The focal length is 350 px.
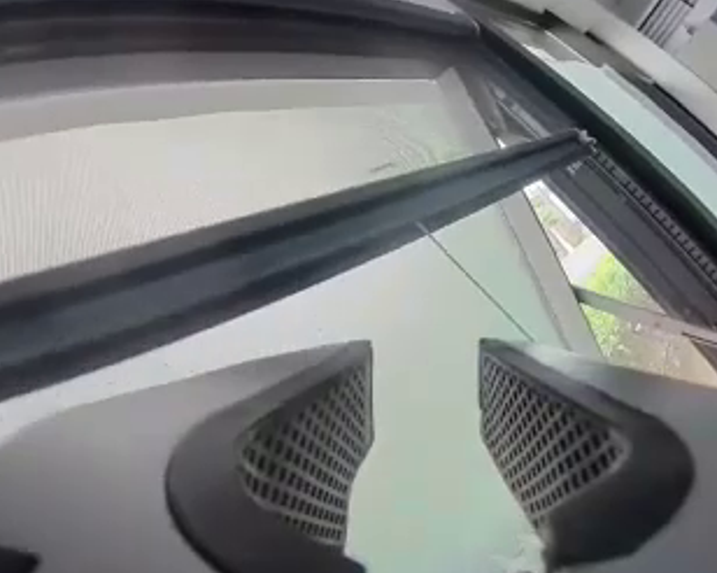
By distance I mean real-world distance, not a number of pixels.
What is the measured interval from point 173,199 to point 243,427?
1.058 feet

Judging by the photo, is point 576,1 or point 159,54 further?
point 576,1

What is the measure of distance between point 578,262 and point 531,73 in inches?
13.53

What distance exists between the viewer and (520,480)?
94mm

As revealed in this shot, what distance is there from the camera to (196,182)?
348 millimetres

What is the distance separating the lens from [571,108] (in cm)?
43.6

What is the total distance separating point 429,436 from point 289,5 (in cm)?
51.8

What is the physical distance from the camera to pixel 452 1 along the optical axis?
0.515 meters

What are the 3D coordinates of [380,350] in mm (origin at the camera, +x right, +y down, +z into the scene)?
(24, 73, 413)

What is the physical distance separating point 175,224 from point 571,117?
56.2cm

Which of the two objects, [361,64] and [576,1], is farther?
[576,1]

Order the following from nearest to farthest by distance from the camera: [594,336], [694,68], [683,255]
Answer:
[683,255] < [594,336] < [694,68]

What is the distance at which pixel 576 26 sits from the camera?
6.195ft

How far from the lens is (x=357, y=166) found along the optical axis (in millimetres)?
449

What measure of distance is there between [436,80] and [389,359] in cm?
50.3

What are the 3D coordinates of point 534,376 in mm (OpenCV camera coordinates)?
(43, 25, 85)

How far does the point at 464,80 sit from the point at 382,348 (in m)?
0.483

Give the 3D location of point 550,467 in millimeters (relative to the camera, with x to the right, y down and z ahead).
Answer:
(44, 47, 80)

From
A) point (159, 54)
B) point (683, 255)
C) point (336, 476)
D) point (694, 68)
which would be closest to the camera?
point (336, 476)

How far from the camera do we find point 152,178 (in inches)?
12.84

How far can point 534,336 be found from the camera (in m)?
0.544

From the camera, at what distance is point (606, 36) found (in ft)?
6.331
